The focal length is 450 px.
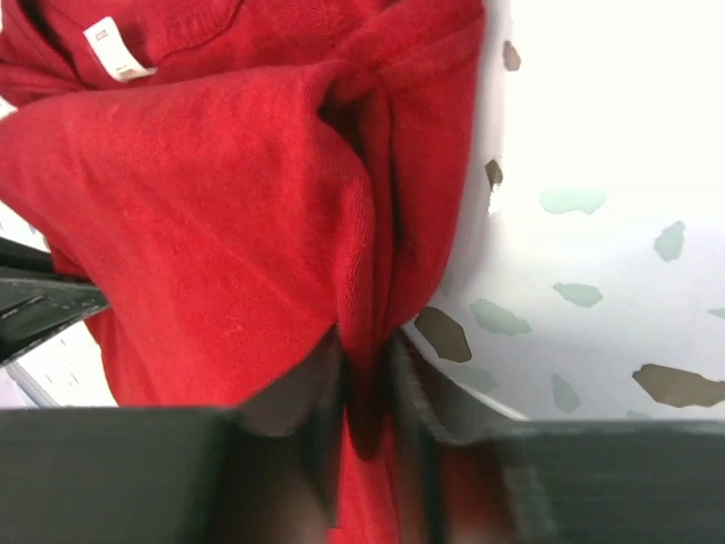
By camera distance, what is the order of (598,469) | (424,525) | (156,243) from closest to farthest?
(598,469) < (424,525) < (156,243)

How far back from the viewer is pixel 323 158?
4.24 inches

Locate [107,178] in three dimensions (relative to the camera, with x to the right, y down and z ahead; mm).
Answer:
(-101, -39, 169)

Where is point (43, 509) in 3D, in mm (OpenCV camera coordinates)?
(-22, 16, 30)

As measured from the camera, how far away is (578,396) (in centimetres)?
11.9

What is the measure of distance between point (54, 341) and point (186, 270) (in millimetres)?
393

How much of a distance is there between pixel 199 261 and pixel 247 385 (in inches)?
2.18

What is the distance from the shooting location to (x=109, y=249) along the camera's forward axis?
0.209 metres

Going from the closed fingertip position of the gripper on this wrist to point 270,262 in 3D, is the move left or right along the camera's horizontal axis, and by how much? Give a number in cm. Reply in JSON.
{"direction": "left", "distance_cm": 3.1}

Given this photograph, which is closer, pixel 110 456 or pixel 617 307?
pixel 110 456

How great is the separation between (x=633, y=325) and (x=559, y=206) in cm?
3.3

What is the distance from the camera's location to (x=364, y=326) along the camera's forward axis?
11.9 centimetres

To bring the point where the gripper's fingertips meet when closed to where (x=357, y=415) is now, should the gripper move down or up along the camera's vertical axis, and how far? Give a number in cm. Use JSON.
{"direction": "down", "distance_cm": 2.1}

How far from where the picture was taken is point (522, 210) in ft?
0.351

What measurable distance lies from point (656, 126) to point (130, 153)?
0.151 meters

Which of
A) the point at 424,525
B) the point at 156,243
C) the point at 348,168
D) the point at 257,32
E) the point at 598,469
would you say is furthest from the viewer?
the point at 156,243

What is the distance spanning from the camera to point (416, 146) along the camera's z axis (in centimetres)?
10.8

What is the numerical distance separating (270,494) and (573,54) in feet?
0.308

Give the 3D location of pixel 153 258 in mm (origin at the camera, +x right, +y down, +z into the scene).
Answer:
(-93, -9, 190)

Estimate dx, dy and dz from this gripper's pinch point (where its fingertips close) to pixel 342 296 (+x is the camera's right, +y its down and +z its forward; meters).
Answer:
(-0.006, -0.013, -0.030)

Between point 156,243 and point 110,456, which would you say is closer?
point 110,456

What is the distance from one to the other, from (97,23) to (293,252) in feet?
0.427

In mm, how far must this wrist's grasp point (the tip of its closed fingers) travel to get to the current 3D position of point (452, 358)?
29

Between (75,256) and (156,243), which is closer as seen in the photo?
(156,243)

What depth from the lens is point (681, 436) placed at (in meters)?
0.033

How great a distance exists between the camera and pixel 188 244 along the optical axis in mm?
170

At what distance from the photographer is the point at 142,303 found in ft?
0.712
